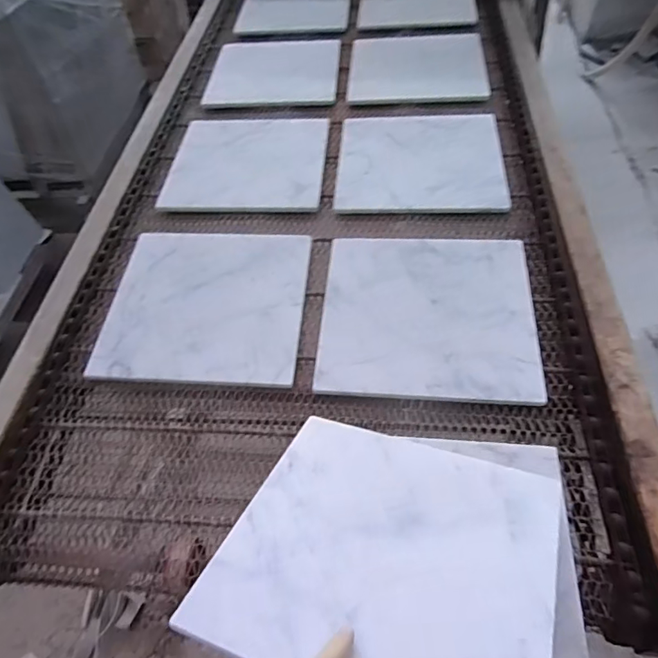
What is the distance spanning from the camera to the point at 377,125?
1.069 meters

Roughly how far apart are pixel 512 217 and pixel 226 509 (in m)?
0.663

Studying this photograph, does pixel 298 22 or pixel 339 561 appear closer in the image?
pixel 339 561

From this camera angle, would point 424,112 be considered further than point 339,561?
Yes

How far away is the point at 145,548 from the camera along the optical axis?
0.552 m

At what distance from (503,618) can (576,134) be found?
255.9 cm

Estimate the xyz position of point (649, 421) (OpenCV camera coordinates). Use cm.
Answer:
(39.7, 11.9, 62.2)

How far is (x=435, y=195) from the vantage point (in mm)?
913

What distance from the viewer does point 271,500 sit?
0.514 metres

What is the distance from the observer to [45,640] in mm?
1075

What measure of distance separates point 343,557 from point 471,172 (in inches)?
28.92

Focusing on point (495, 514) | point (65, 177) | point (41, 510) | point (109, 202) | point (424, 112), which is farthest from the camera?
point (65, 177)

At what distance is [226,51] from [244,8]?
26.3cm

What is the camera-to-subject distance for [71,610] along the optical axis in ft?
3.648

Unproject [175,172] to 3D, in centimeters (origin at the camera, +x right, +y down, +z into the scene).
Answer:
(-30.4, -30.1, 100.5)

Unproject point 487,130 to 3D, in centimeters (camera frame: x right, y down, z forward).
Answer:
(30.5, -37.7, 102.8)

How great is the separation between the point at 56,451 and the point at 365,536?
1.440 feet

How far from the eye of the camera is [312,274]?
81.5cm

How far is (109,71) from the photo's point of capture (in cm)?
200.1

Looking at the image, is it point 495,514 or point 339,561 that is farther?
point 495,514

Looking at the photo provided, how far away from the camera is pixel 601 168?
2.214 m

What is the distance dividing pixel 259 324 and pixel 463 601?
0.465 metres

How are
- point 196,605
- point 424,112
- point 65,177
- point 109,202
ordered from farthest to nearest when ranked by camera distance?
point 65,177 → point 424,112 → point 109,202 → point 196,605
